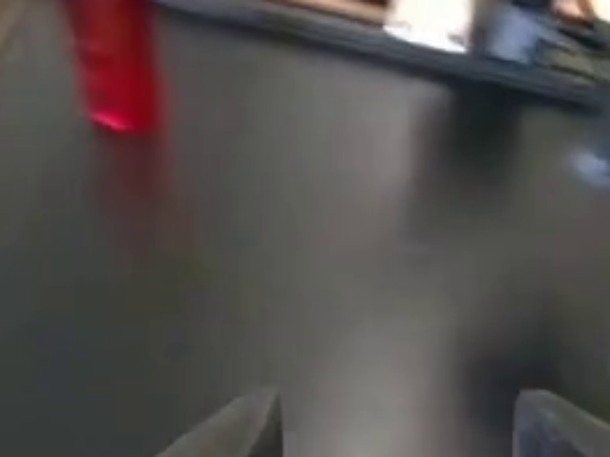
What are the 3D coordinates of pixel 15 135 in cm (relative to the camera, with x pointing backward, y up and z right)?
(-49.6, 5.8, -18.5)

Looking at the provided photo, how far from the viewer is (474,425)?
405 millimetres

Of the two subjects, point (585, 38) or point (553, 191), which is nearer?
point (553, 191)

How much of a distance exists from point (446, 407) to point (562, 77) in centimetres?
26.8

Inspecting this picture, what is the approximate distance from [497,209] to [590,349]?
0.356ft

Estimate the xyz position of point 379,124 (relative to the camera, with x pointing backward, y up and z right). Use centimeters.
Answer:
(-52.4, 7.1, 5.2)

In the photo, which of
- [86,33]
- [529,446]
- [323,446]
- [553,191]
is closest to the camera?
[529,446]

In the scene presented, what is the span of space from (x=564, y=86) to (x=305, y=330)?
272 millimetres

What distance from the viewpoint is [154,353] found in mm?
417

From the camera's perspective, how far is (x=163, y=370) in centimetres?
41.2

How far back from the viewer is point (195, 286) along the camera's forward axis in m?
0.443

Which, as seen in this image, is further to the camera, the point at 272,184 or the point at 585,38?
the point at 585,38

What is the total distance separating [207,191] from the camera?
1.582 ft

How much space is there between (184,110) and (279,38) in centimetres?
9.7

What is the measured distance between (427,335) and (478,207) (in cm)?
10.3

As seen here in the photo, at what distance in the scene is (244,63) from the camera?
0.547 meters

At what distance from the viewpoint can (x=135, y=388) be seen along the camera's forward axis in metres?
0.405

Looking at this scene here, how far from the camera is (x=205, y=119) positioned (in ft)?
1.691

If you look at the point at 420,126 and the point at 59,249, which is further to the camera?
the point at 420,126

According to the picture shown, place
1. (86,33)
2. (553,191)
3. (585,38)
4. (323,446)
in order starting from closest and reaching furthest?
1. (323,446)
2. (86,33)
3. (553,191)
4. (585,38)

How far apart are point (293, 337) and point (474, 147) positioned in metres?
0.193

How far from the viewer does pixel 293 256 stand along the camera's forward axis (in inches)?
18.09

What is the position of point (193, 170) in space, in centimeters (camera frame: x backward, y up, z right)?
(-49.1, 3.6, -7.1)
